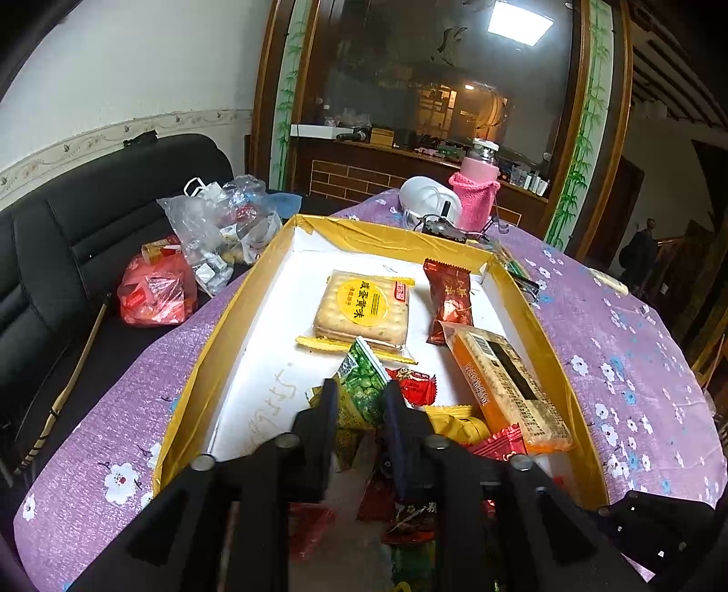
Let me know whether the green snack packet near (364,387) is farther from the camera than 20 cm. no
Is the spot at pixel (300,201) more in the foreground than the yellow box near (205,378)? no
